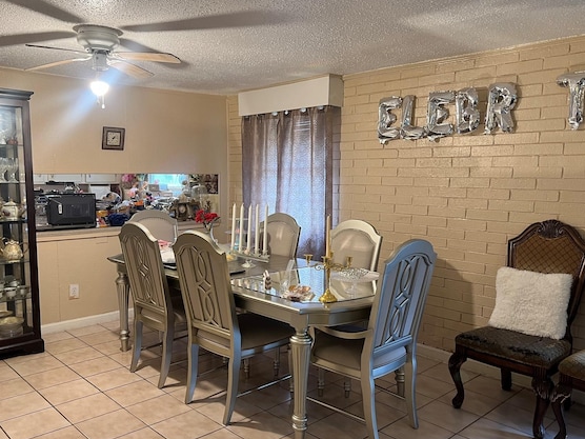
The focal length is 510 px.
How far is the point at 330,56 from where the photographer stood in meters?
3.63

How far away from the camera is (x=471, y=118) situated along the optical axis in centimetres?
350

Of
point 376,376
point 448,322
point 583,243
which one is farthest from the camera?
point 448,322

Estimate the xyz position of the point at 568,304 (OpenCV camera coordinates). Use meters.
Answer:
(1.62, 0.50, 3.01)

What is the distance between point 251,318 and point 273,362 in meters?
0.79

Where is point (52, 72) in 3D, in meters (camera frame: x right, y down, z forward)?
(-1.98, -1.21, 4.14)

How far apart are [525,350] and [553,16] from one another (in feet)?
5.82

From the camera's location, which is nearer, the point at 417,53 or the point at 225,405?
the point at 225,405

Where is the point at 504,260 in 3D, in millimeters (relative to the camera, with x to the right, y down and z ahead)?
(1425, 277, 3443)

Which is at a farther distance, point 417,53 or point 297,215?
point 297,215

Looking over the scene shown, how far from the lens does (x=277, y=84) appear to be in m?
4.75

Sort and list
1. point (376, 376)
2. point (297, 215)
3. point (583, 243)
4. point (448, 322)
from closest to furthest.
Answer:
point (376, 376), point (583, 243), point (448, 322), point (297, 215)

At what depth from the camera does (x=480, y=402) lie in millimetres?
3148

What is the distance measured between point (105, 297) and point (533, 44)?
3.99 m

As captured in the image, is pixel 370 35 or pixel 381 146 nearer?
pixel 370 35

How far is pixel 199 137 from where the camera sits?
5.29 metres

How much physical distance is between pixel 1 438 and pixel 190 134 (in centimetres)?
334

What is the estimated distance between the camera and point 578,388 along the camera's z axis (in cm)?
257

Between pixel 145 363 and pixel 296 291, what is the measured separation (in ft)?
5.46

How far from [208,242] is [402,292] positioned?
1.04 metres

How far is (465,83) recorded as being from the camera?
11.8 feet

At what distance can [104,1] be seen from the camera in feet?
8.00

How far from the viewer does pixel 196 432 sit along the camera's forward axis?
2.72 metres
